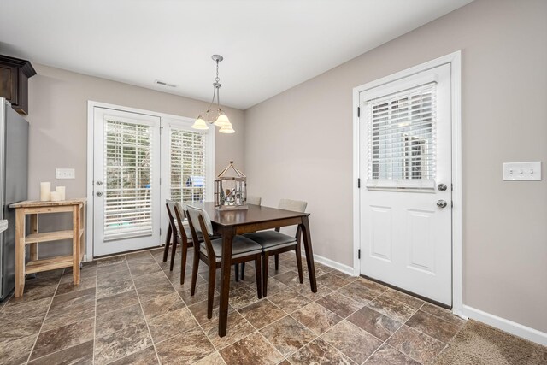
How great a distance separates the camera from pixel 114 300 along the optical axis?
2137 mm

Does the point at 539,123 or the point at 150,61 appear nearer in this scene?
the point at 539,123

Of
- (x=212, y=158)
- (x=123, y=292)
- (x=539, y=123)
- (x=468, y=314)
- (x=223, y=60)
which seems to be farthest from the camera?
(x=212, y=158)

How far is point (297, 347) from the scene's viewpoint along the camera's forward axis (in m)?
1.55

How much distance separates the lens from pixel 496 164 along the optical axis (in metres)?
1.75

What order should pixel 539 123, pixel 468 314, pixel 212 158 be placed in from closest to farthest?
1. pixel 539 123
2. pixel 468 314
3. pixel 212 158

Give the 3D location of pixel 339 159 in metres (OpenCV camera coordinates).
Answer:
(0.82, -0.29, 2.87)

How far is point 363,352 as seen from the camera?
4.96 ft

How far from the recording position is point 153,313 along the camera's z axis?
194 cm

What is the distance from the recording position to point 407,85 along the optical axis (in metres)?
2.24

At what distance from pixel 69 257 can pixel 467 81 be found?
166 inches

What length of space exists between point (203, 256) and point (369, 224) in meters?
1.77

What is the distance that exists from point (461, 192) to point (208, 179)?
11.7ft

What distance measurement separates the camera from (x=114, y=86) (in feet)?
11.0

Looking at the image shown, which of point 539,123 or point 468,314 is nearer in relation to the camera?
point 539,123

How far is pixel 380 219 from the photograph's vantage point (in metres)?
2.48

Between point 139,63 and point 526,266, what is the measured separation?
418 centimetres

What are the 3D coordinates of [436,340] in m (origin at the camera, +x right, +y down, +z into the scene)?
(1.14, 1.10, 1.62)

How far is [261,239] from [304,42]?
208 centimetres

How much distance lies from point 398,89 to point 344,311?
2.14m

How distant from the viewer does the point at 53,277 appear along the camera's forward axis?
2.64 m

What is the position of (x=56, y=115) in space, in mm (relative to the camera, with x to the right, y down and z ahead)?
(-2769, -852, 2969)

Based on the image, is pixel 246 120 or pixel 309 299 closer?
pixel 309 299
